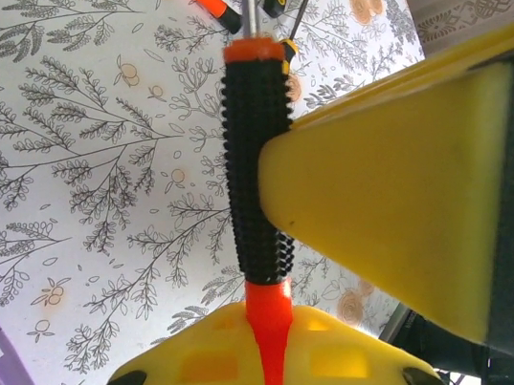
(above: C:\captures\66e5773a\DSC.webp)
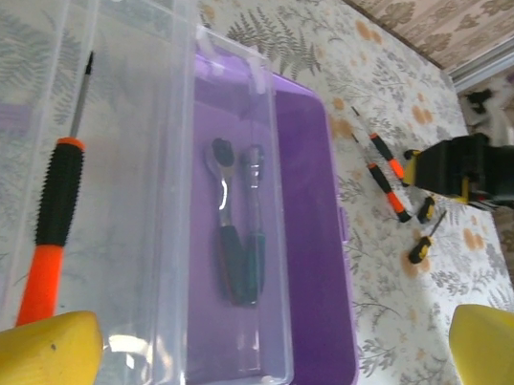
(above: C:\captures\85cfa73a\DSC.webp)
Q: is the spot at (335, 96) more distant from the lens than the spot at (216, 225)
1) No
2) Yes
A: 2) Yes
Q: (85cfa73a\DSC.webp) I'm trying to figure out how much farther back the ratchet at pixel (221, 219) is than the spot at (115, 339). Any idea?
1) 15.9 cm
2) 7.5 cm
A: 2) 7.5 cm
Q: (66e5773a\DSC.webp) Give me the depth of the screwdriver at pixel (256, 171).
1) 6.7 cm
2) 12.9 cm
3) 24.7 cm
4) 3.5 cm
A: 1) 6.7 cm
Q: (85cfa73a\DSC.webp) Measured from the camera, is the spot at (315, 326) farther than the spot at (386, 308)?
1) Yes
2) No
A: 2) No
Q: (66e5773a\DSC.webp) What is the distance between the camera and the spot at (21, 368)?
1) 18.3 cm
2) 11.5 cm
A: 2) 11.5 cm
